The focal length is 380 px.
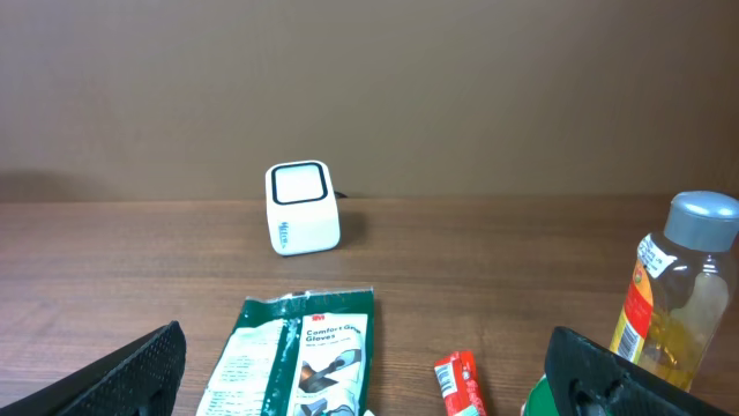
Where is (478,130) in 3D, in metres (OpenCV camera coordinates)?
(0.173, -0.118, 0.574)

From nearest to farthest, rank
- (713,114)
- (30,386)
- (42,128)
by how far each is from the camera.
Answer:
(30,386), (713,114), (42,128)

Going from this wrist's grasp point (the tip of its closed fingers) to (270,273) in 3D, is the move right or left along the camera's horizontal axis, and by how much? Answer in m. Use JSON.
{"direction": "left", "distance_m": 0.114}

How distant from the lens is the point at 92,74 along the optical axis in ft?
1.927

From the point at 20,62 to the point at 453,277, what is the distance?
2.411 feet

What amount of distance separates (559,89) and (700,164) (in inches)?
10.04

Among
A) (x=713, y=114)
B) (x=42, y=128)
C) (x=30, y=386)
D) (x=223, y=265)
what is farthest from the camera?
(x=42, y=128)

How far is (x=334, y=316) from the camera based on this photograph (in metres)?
0.350

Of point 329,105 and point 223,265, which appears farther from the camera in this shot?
point 329,105

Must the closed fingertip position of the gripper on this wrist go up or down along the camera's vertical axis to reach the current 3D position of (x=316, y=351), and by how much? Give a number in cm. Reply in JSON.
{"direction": "down", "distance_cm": 8.6}

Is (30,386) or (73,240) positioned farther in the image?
(73,240)

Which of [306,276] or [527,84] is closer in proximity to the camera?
[306,276]

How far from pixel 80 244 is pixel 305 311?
40.0 centimetres

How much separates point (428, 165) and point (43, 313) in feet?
1.742

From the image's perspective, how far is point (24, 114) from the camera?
628 millimetres

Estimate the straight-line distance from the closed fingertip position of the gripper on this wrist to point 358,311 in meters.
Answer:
0.274

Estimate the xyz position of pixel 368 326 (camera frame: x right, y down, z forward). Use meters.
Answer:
(0.003, 0.108, 0.340)

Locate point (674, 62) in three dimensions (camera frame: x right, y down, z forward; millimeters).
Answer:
(423, -197, 507)

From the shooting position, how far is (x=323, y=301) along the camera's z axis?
1.243ft

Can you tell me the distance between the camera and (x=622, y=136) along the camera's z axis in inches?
21.97

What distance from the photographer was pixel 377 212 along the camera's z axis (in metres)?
0.584

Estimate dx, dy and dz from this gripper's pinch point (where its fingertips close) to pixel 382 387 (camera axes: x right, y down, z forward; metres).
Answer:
(0.014, 0.109, 0.203)

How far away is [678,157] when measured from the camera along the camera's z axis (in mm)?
563

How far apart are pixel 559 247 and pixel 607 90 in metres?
0.251

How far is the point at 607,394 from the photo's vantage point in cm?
7.2

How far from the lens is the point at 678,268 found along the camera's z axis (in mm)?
215

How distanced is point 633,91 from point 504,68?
18.8cm
